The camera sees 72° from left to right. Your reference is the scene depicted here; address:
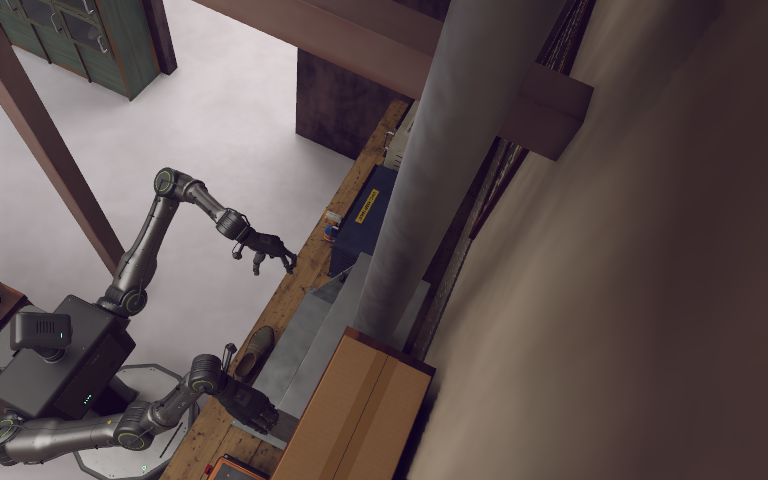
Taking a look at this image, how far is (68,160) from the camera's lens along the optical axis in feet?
7.046

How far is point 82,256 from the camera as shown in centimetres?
327.6

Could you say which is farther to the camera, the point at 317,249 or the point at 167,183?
the point at 317,249

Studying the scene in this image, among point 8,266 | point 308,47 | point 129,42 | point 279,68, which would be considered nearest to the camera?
point 308,47

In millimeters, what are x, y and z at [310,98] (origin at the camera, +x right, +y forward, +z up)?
(-509, 3647, 980)

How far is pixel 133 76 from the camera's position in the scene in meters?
3.819

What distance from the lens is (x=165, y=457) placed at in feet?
8.450

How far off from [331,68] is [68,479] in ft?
8.933

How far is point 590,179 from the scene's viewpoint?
664mm

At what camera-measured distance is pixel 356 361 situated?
1.072 metres

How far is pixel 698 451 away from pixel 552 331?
292 millimetres

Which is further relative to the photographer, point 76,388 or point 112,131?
point 112,131

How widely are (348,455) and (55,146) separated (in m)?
1.785

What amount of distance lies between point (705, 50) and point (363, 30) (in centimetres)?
57.7

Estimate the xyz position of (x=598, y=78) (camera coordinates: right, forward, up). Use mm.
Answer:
(379, 930, 286)

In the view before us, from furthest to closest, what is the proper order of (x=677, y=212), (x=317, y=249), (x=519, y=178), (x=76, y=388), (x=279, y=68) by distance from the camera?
(x=279, y=68)
(x=317, y=249)
(x=76, y=388)
(x=519, y=178)
(x=677, y=212)

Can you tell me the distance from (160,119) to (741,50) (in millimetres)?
4050

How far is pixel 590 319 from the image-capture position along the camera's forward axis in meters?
0.449

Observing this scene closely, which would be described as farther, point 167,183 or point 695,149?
point 167,183

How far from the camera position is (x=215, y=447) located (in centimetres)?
205.1

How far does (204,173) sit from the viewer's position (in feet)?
12.194

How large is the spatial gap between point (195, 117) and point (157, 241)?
7.844 ft

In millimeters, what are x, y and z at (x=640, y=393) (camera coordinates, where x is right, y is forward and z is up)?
(154, 317, -92)
